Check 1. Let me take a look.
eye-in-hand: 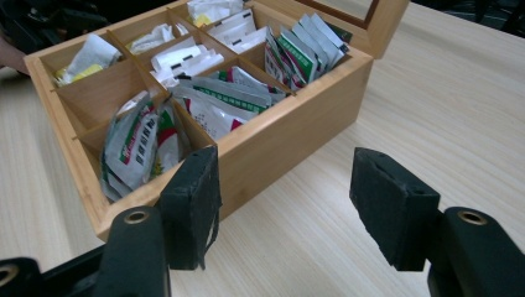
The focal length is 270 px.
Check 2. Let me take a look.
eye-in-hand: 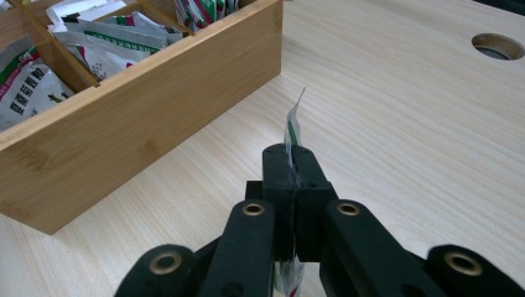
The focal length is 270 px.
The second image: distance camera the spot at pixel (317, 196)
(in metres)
0.078 m.
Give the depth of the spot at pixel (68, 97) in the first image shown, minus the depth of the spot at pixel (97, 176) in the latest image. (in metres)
0.049 m.
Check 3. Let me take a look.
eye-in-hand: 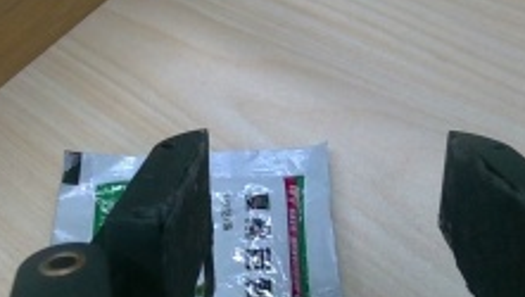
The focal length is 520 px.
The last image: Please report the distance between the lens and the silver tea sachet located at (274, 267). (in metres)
0.140 m.
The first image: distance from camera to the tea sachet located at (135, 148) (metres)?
0.180 m.
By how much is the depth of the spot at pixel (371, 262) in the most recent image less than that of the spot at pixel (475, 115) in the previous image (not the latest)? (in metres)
0.083 m.
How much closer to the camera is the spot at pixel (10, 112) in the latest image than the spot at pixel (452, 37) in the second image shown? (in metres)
0.106 m.
